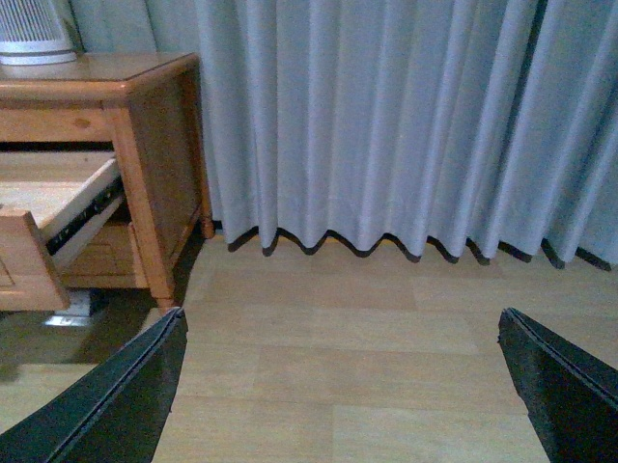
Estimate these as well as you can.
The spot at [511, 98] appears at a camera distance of 818mm.
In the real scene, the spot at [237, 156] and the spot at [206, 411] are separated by 574mm, point to point.
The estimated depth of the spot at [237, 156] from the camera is 947mm.
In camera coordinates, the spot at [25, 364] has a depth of 756mm.
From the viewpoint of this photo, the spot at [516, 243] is 1045mm away.
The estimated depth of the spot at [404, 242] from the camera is 1058mm.
